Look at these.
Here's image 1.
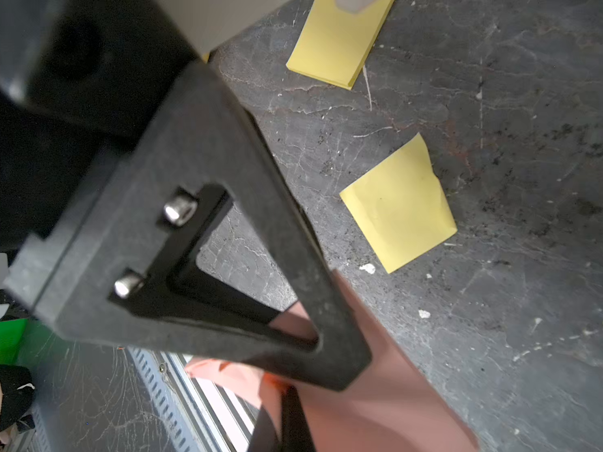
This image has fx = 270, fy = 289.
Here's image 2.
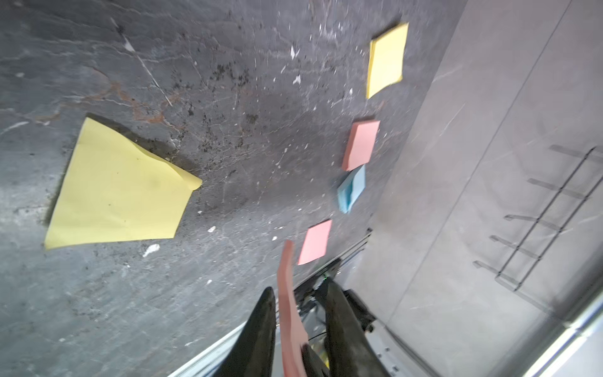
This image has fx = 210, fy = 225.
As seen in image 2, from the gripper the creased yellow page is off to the left.
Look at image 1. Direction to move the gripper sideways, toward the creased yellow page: right.
